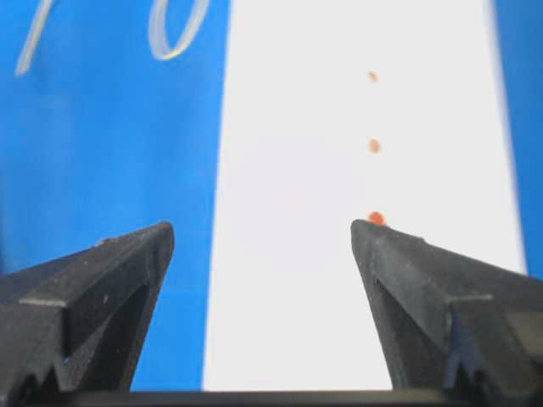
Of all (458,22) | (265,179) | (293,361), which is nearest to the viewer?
(293,361)

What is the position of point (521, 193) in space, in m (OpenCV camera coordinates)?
(0.192, -0.013, 0.418)

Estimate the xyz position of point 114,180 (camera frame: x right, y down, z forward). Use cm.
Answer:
(-11.3, -2.3, 40.6)

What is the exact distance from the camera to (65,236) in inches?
15.24

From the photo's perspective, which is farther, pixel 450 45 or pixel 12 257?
pixel 450 45

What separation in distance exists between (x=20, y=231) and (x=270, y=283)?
0.586 ft

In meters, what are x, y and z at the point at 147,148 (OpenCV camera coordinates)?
(-0.091, -0.047, 0.417)

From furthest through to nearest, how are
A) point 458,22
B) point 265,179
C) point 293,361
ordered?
point 458,22 → point 265,179 → point 293,361

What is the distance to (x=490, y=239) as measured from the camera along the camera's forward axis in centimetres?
40.3

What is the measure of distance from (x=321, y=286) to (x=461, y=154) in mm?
156

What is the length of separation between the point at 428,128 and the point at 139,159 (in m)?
0.226

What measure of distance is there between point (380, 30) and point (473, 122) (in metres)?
0.111

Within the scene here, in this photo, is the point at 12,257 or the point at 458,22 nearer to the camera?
the point at 12,257

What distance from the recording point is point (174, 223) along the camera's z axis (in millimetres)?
396

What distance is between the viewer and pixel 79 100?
1.410 feet

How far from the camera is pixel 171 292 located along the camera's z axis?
378mm

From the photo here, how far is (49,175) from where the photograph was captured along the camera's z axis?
40.4 centimetres

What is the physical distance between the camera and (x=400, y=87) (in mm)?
450

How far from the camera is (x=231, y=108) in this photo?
0.436 metres

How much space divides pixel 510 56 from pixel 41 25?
387 millimetres

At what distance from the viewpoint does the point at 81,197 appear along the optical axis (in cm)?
39.9

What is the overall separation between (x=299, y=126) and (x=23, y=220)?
215 mm
